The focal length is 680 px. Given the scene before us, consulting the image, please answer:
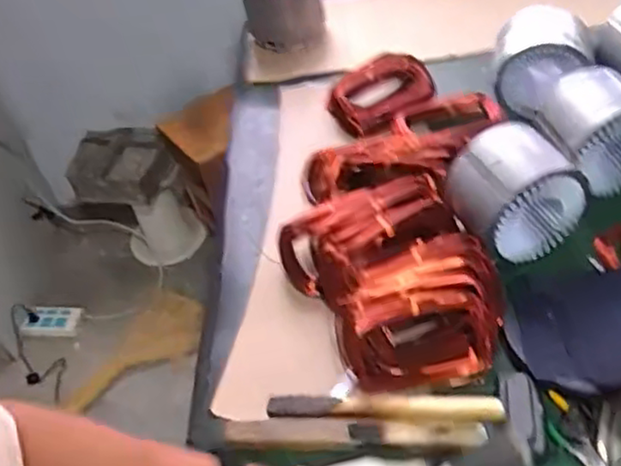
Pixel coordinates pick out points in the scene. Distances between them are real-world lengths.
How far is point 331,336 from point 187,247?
1239 mm

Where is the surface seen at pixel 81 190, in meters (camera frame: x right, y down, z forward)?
(-0.613, -0.116, 1.884)

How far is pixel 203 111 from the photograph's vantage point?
5.474 feet

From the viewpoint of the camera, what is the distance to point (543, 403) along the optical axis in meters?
0.749

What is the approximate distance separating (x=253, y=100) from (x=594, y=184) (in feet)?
2.014

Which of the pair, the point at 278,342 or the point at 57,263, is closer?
the point at 278,342

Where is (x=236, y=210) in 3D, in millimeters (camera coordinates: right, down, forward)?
(-113, -35, 1061)

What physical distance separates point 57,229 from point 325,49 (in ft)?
4.060

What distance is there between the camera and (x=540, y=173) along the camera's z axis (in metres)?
0.805

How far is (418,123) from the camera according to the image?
45.79 inches

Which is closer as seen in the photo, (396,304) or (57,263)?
(396,304)

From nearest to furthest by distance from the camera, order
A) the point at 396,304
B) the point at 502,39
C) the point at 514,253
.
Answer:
the point at 396,304, the point at 514,253, the point at 502,39

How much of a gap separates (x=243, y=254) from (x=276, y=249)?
0.053m

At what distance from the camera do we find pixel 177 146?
1.686m

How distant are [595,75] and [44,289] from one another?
69.32 inches

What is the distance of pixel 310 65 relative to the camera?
4.354 feet

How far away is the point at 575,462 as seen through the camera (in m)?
0.713

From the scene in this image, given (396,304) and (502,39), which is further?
(502,39)

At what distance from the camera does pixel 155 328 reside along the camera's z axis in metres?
1.884

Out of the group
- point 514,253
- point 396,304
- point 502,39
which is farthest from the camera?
point 502,39

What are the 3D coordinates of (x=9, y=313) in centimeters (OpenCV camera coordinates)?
(-80.0, 21.1, 192.2)

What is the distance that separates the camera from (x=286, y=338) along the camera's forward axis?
2.862 feet

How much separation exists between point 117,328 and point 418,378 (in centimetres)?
132.4
